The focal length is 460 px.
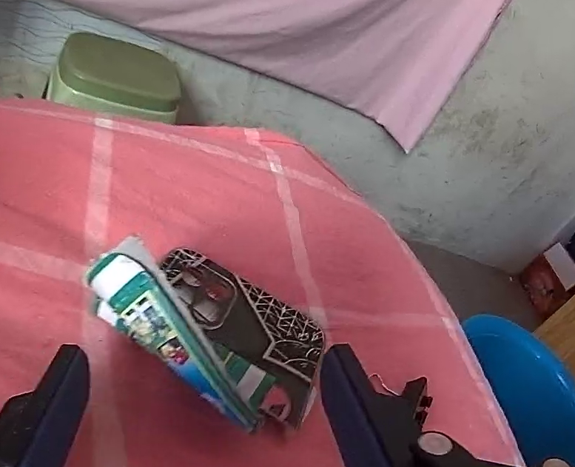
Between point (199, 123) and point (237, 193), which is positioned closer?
point (237, 193)

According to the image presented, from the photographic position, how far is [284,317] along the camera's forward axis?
18.6cm

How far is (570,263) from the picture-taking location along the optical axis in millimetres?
1931

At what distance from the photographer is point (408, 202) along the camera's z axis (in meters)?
1.52

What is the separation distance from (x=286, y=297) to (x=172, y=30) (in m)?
0.84

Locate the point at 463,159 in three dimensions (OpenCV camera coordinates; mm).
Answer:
(602, -244, 1446)

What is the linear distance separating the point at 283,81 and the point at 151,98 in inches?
16.11

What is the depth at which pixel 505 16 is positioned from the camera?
43.00 inches

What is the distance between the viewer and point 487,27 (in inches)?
38.99

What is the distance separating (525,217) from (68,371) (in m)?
2.02

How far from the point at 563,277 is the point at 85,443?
7.649 ft

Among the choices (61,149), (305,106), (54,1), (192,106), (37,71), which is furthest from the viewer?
(305,106)

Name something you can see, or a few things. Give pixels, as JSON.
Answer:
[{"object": "crumpled wrappers", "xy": [206, 330]}]

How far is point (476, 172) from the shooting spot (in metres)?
1.51

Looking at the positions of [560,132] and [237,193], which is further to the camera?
[560,132]

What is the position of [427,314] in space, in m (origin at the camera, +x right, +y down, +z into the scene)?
(0.087, 0.048, 0.269)

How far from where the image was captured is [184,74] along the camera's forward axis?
99.4 centimetres

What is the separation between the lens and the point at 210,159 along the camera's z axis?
0.25 metres
